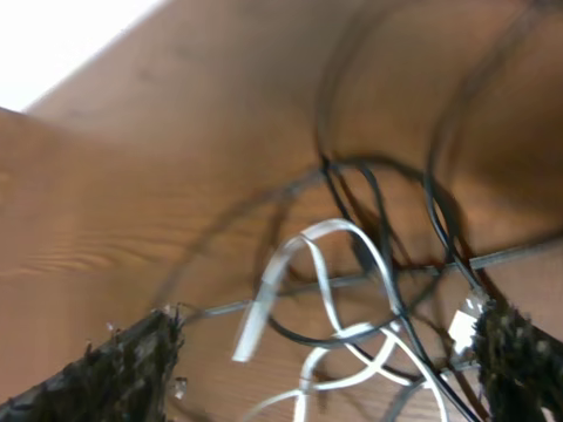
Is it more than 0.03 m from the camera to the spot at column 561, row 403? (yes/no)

yes

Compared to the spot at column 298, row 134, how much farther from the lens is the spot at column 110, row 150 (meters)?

The gap is 0.23 m.

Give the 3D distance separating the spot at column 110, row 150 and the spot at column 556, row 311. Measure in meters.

Around 0.52 m.

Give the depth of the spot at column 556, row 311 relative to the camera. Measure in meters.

0.17 m or so.

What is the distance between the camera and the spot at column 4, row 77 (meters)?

Somewhere near 0.74 m.

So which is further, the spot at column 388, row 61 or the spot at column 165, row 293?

It would be the spot at column 165, row 293.

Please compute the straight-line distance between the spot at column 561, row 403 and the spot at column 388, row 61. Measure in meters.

My estimate is 0.24 m.

